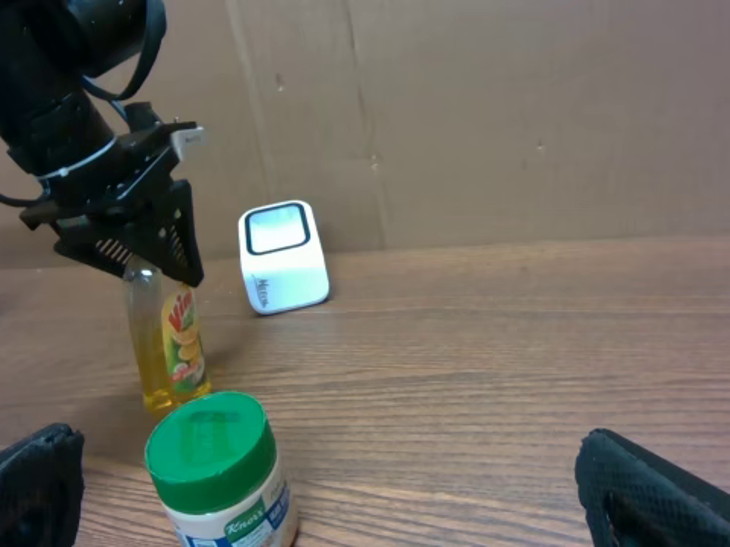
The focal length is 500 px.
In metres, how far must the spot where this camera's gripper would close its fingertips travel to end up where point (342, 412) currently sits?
0.30

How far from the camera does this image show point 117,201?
29.6cm

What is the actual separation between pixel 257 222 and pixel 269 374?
202 millimetres

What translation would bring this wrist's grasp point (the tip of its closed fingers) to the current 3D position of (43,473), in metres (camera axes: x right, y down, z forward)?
(-0.049, -0.001, -0.015)

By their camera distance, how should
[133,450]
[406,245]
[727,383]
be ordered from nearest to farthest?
1. [727,383]
2. [133,450]
3. [406,245]

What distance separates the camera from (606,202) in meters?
0.56

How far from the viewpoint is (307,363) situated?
0.45 metres

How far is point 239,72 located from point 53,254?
0.51 m

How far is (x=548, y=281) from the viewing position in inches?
20.19

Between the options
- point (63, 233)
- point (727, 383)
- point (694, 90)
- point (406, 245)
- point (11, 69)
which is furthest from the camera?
point (406, 245)

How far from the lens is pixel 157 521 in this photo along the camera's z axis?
31.4cm

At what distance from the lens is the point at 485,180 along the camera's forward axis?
0.58 m

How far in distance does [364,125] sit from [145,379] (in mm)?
376

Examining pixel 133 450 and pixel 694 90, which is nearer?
pixel 133 450

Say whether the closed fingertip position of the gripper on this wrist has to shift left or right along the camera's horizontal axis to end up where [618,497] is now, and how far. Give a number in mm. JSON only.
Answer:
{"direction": "right", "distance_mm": 47}

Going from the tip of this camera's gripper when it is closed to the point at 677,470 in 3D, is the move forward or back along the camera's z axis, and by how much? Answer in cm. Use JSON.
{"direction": "back", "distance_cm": 1.9}

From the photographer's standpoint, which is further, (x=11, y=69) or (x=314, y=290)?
(x=314, y=290)

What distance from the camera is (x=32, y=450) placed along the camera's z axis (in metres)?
0.08

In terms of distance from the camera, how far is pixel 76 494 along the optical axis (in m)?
0.09

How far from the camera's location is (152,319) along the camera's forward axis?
14.26 inches

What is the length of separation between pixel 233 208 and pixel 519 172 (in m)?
0.38

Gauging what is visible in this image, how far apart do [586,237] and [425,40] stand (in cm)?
29.0

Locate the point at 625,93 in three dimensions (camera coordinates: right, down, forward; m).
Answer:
(0.264, -0.183, 0.508)

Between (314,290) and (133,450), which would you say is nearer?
(133,450)

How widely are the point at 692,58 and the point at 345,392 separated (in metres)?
0.45

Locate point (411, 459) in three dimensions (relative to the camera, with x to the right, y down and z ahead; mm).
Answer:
(31, 124, 331)

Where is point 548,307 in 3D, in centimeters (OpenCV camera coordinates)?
(17.2, 3.2, 47.2)
